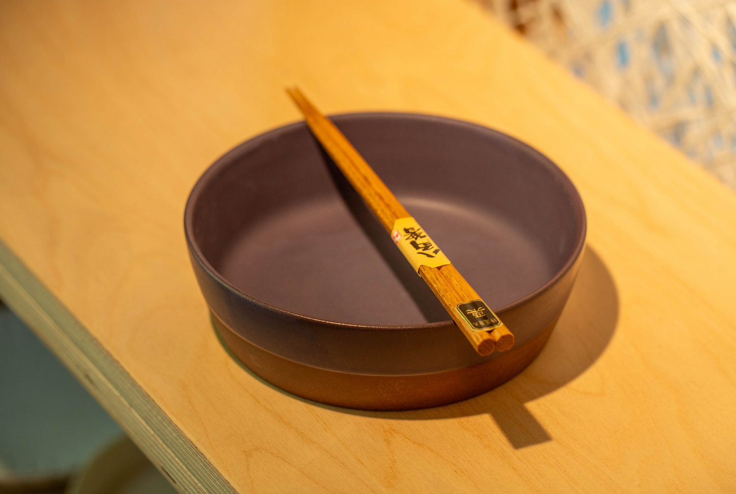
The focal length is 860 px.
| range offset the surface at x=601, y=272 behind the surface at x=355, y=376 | 11 cm. |
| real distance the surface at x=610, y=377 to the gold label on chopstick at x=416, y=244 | 11 cm. |
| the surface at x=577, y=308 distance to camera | 43 cm. |
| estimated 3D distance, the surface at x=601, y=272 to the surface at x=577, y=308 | 4 cm. |
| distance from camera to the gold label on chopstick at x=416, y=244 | 38 cm. |
